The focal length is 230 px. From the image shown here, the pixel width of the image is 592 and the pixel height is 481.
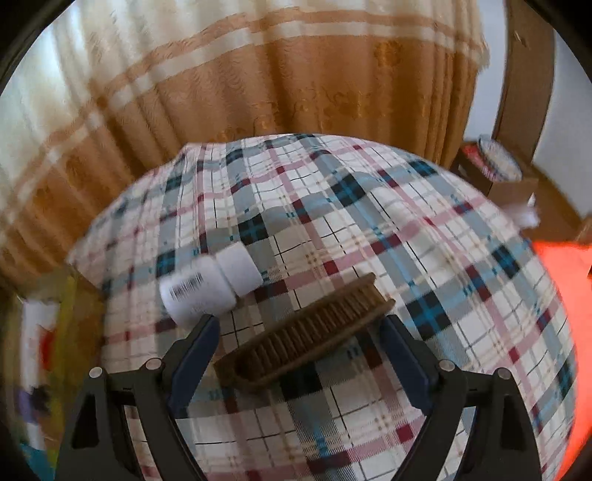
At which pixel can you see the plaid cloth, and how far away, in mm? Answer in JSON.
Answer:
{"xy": [370, 222], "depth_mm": 153}

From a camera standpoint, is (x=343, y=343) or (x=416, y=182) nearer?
(x=343, y=343)

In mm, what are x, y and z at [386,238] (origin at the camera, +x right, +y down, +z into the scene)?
(59, -11, 144)

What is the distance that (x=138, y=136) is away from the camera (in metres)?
0.317

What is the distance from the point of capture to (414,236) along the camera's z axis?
136 millimetres

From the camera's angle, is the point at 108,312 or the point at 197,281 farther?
the point at 108,312

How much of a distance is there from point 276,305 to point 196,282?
49 millimetres

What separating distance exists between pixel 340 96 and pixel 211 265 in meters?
0.517

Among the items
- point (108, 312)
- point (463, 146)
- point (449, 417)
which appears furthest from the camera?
point (463, 146)

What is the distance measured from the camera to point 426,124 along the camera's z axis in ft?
1.486

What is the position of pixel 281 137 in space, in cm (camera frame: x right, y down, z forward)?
(-2.0, -13.2, 23.2)

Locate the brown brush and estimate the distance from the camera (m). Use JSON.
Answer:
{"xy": [305, 333], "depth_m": 0.109}

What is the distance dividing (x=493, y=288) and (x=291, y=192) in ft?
0.545

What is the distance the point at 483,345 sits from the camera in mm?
90

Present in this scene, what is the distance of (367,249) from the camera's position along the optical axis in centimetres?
14.4

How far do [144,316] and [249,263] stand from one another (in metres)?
0.102

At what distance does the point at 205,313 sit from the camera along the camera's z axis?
0.360 feet

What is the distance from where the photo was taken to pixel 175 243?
6.82 inches

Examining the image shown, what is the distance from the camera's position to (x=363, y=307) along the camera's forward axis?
0.113 metres

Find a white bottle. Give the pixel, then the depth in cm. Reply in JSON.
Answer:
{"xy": [211, 287], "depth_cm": 10.8}
